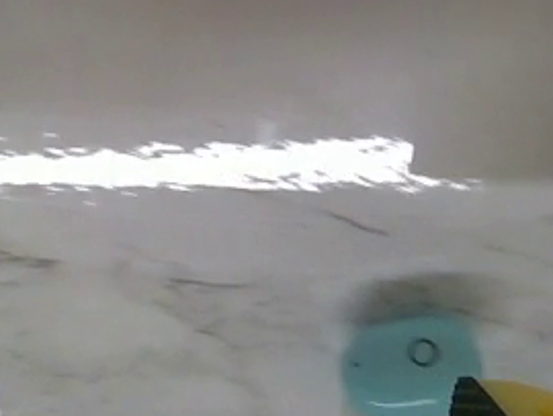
Depth to the small teal earbud at pixel 414,367, please. (in cm) Round it.
12 cm
Depth to pixel 365,160, please. (in cm) Round it.
12 cm
Depth to pixel 119,128, please. (in cm) Round it.
12 cm
